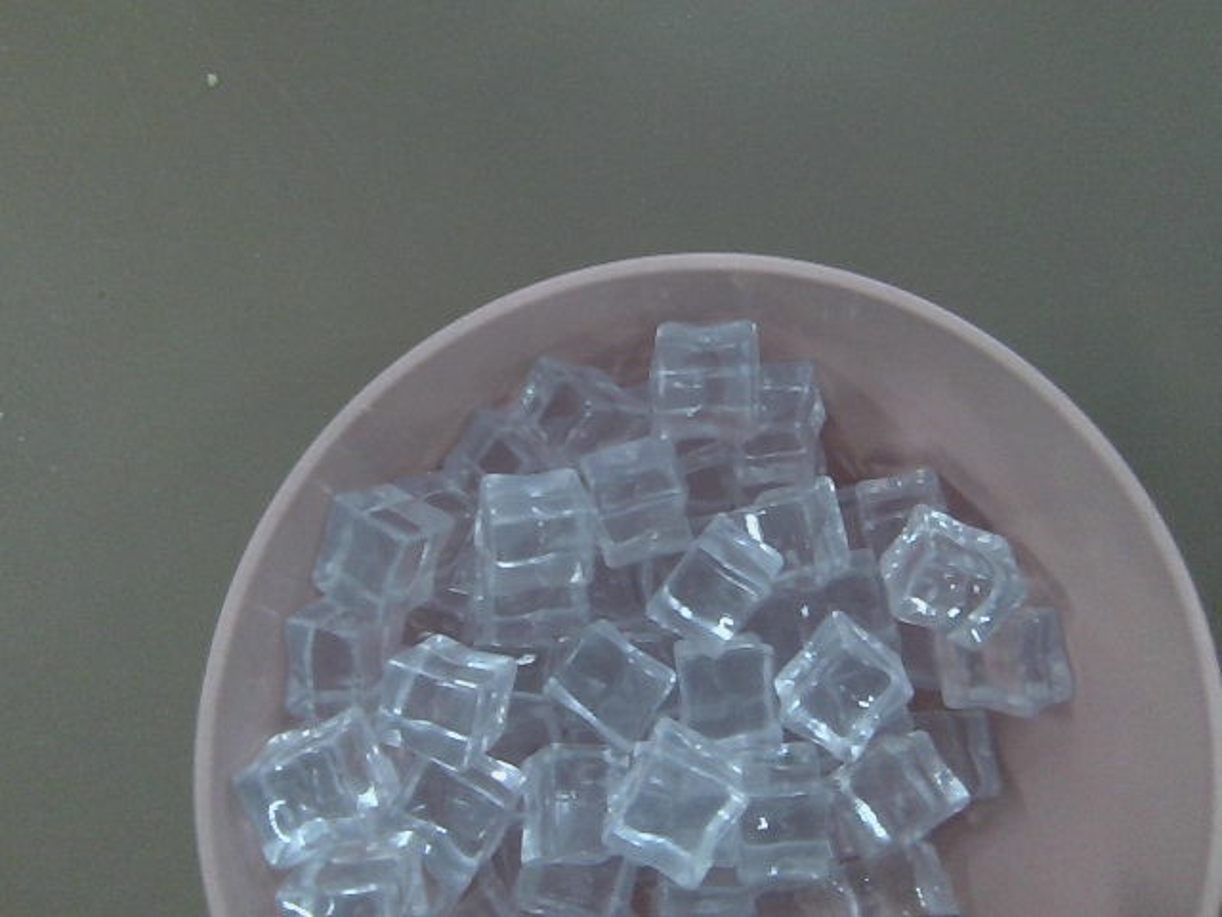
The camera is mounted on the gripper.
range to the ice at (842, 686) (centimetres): 21
